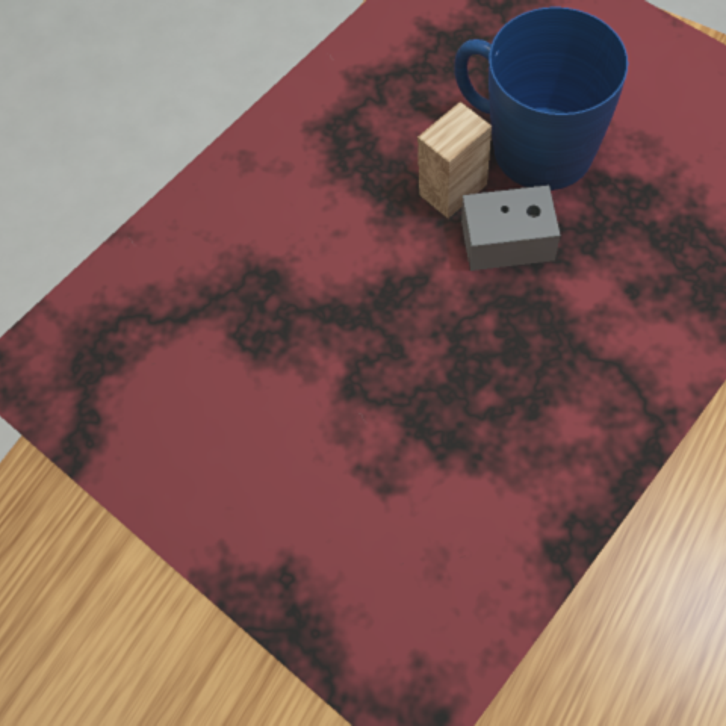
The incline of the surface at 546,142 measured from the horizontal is 86°.
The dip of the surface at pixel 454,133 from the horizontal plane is 0°.
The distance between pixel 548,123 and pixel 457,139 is 6.2 centimeters.
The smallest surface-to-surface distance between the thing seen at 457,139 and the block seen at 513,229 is 0.9 centimeters.
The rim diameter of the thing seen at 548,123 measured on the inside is 9.0 centimeters.
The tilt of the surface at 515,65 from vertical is 5°.
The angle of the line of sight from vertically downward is 25°.
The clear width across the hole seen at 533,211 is 1.0 centimeters.
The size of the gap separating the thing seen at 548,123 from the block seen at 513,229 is 1.4 centimeters.
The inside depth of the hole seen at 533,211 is 1.2 centimeters.
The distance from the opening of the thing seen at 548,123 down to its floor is 9.5 centimeters.
